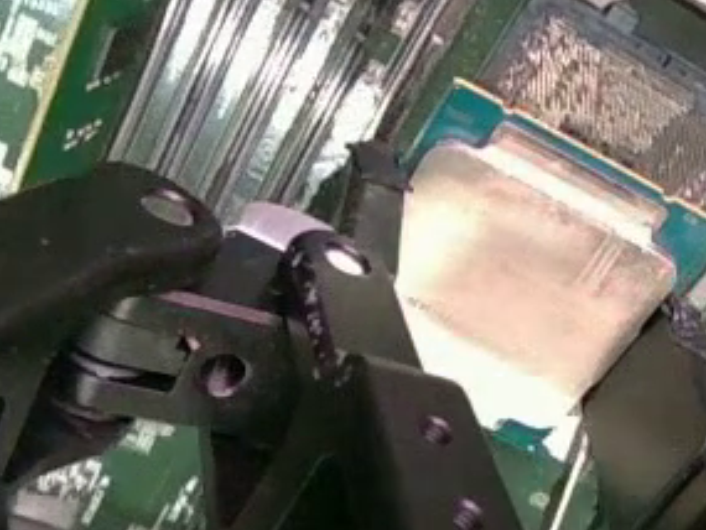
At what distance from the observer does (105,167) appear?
0.11m

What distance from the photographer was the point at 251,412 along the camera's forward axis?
0.350 ft

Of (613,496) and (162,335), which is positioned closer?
(162,335)

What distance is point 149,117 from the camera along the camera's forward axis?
18.1 cm

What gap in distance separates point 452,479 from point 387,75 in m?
0.10

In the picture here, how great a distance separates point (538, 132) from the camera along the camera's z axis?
13.7cm

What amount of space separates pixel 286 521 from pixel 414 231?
5.9cm

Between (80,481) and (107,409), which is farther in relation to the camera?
(80,481)

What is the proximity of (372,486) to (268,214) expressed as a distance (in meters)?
0.05

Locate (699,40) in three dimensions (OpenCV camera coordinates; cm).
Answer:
(5.9, -3.8, 16.4)

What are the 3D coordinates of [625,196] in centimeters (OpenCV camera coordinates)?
(3.9, -1.0, 13.9)

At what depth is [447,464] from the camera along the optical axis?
82mm

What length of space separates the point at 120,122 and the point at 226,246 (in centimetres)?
7.1

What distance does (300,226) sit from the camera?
0.411 ft

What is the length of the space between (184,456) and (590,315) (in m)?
0.12

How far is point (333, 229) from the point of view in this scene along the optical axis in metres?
0.13

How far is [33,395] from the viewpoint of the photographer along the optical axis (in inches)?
3.62

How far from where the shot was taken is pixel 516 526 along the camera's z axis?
7.8 cm

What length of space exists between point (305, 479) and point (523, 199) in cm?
6.1

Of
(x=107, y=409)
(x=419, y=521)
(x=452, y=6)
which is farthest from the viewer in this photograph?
(x=452, y=6)

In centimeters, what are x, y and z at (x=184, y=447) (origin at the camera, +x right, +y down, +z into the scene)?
(-3.8, 4.2, 22.5)

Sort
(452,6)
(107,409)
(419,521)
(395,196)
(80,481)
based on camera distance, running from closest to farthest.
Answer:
(419,521) → (107,409) → (395,196) → (452,6) → (80,481)

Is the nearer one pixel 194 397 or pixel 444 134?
pixel 194 397
